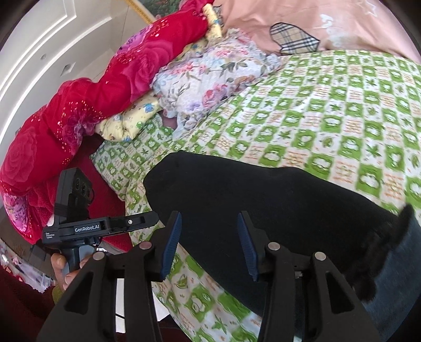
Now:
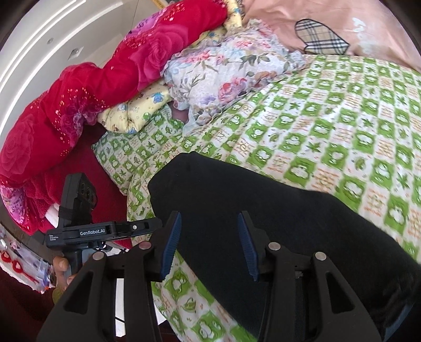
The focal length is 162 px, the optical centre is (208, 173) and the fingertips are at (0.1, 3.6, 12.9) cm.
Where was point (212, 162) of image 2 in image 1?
[196, 157]
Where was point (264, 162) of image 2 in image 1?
[242, 153]
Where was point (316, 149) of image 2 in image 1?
[287, 136]
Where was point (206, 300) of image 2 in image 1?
[196, 274]
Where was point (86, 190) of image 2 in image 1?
[81, 185]
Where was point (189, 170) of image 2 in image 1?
[178, 166]
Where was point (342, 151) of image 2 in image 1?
[310, 134]
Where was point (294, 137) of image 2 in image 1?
[268, 129]
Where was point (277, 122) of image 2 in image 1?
[254, 119]
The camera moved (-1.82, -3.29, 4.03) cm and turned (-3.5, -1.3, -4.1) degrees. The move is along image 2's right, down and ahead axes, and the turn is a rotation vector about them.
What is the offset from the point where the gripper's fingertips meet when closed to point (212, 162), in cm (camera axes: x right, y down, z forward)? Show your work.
Match in image 1: (196, 157)
Lens distortion: small
Without the rotation = (196, 157) rotated by (3.5, 1.3, 4.1) degrees = (201, 146)
Disparity in y = 146 − 162 = -16 px
Pixels from centre = 146 − 173 = -27 px
Depth = (focal length × move down − pixels from centre × move ahead) / disparity = (162 × (-3.29) − (-27) × 4.03) / (-16) = (-532.98 − (-108.81)) / (-16) = -424.17 / (-16) = 26.5 cm
Right of the camera = (x − centre x) × depth / focal length = (212 − 208) × 26.5 / 162 = 0.7 cm
Down from the camera = (y − centre y) × depth / focal length = (162 − 173) × 26.5 / 162 = -1.8 cm
Offset = (right, down, depth) − fingertips = (0.7, -1.8, 26.5) − (0.1, 3.6, 12.9) = (0.6, -5.4, 13.6) cm
Between the fingers? no
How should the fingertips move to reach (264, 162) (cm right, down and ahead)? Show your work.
Match in image 1: (242, 153)
Lens distortion: small
Without the rotation = (242, 153) rotated by (3.5, 1.3, 4.1) degrees = (248, 145)
Disparity in y = 145 − 162 = -17 px
Pixels from centre = 145 − 173 = -28 px
Depth = (focal length × move down − pixels from centre × move ahead) / disparity = (162 × (-3.29) − (-28) × 4.03) / (-17) = (-532.98 − (-112.84)) / (-17) = -420.14 / (-17) = 24.7 cm
Right of the camera ≈ 8.8 cm
Down from the camera ≈ -1.7 cm
Offset = (right, down, depth) − fingertips = (8.8, -1.7, 24.7) − (0.1, 3.6, 12.9) = (8.7, -5.3, 11.8) cm
Between the fingers? no
